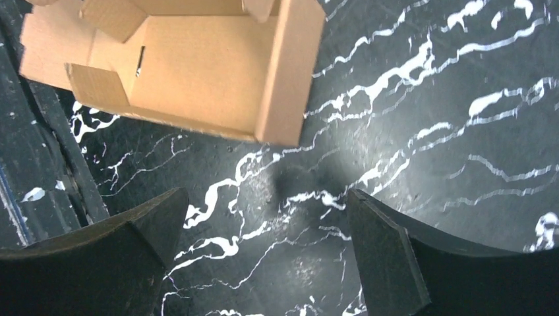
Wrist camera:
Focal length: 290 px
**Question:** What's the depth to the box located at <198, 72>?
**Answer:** The depth of the box located at <198, 72> is 25.0 centimetres.

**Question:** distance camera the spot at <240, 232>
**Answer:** The spot at <240, 232> appears at a camera distance of 25.4 centimetres.

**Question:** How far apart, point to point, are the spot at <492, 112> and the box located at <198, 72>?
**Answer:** Going straight from the spot at <492, 112> to the box located at <198, 72> covers 24.1 centimetres.

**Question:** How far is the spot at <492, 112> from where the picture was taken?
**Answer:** The spot at <492, 112> lies at roughly 21.7 centimetres from the camera.

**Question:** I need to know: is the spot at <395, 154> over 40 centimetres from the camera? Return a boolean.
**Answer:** false

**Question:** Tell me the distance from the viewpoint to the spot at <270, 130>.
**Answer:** The spot at <270, 130> lies at roughly 16.1 centimetres from the camera.

